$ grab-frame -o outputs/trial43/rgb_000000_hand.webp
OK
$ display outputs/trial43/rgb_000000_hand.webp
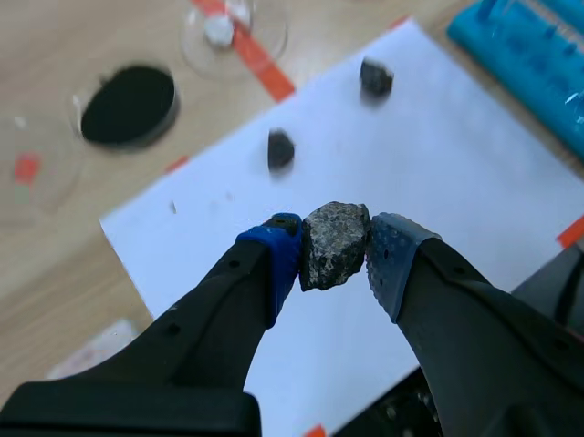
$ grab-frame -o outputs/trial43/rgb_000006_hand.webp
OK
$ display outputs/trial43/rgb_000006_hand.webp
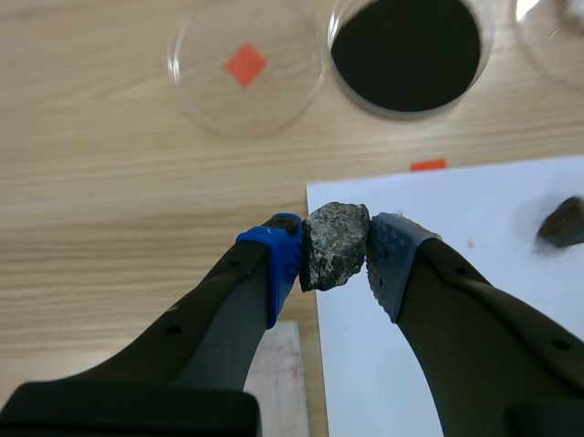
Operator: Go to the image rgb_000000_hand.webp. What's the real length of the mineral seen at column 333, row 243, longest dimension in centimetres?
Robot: 3.5
